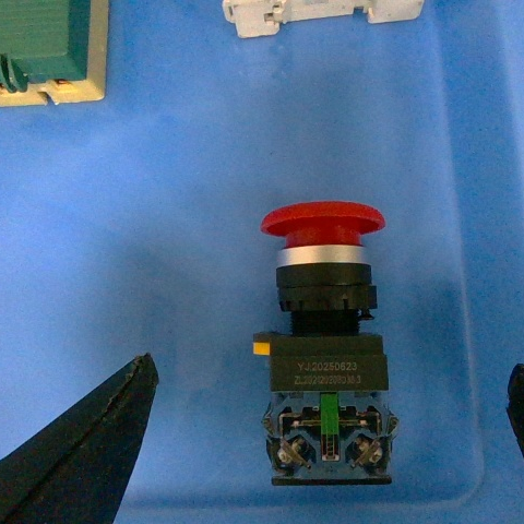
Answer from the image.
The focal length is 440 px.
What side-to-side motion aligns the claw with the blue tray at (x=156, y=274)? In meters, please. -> left: 0.055
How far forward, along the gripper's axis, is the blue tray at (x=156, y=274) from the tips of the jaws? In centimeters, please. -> 5.7
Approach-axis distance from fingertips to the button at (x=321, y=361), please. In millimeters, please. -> 12
